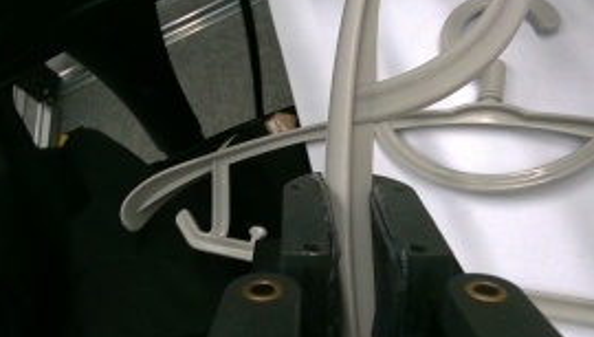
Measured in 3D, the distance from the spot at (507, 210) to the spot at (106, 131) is 1443 millimetres.
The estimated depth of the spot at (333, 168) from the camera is 97 millimetres.
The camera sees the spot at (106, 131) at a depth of 1492 millimetres.
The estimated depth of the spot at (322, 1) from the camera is 353 millimetres.
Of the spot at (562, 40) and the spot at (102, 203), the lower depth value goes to the spot at (562, 40).
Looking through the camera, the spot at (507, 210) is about 234 millimetres away.
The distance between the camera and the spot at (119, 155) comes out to 394 millimetres.
